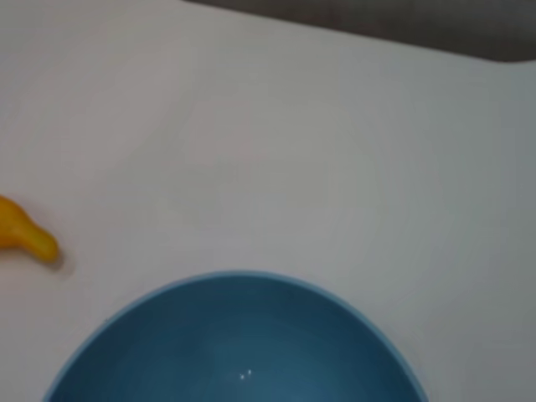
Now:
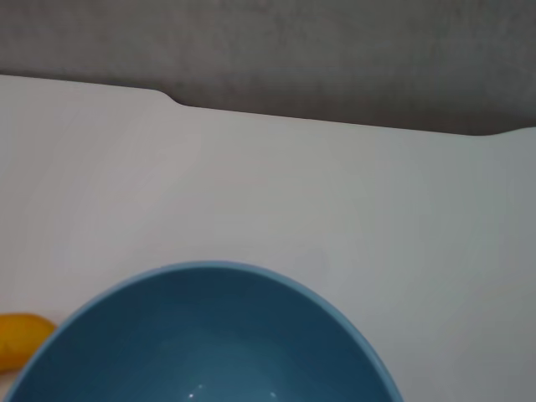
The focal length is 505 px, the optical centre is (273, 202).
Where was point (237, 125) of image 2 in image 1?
[238, 24]
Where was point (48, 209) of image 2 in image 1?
[25, 95]
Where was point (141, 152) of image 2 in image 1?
[130, 43]
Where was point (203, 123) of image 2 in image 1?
[200, 19]
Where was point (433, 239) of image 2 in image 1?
[439, 164]
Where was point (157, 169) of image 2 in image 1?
[147, 64]
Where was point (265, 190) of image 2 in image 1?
[263, 97]
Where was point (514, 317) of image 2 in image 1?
[516, 250]
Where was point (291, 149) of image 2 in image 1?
[295, 56]
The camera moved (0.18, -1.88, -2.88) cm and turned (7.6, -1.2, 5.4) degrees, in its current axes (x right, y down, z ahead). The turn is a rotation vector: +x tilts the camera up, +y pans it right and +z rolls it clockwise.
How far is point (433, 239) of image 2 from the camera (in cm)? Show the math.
In image 1: (439, 164)
Lens distortion: small
Corrected for the turn = (439, 164) rotated by (-7.6, 1.2, -5.4) degrees = (449, 215)
Disparity in y = 215 - 239 = -24 px
Pixels from centre = 215 - 202 = 13 px
Depth = (focal length * move down - pixels from centre * move ahead) / disparity = (505 * (-1.88) - 13 * (-2.88)) / (-24) = (-949.4 - (-37.44)) / (-24) = -911.96 / (-24) = 38.0 cm
